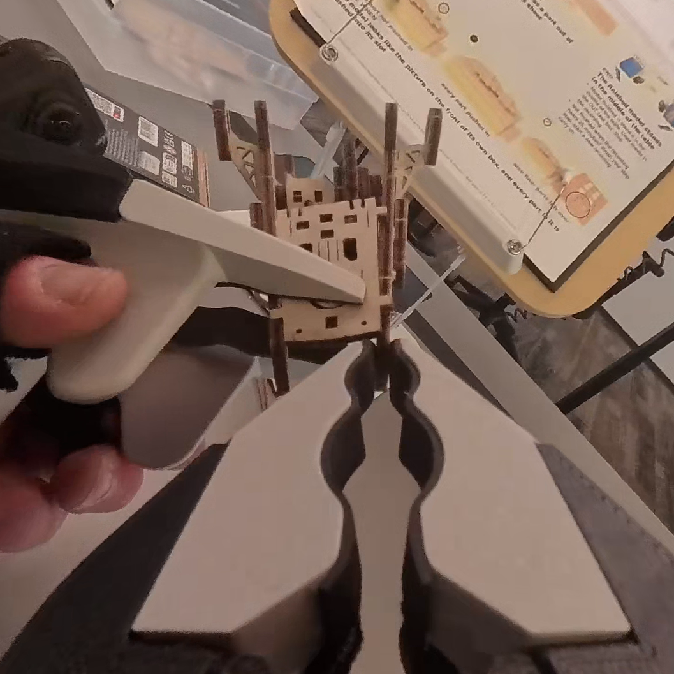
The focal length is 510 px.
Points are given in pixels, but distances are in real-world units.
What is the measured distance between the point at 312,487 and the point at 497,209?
0.357 metres

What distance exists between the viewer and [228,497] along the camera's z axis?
8.2 cm

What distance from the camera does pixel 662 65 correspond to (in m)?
0.447

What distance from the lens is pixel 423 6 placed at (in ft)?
1.410

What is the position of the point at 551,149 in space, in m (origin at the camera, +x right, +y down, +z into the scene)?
(0.175, -0.145, 0.416)

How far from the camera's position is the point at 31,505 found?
0.469 feet

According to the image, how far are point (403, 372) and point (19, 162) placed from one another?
0.107 meters

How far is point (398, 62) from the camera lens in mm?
415

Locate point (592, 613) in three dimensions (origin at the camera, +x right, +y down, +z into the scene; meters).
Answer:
(0.033, 0.036, 0.059)

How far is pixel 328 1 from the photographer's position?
1.375 feet

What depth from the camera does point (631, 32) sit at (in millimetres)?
450

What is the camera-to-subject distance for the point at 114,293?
13.5cm

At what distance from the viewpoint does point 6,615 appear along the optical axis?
0.214 m

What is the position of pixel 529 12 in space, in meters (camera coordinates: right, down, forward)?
(0.161, -0.258, 0.437)
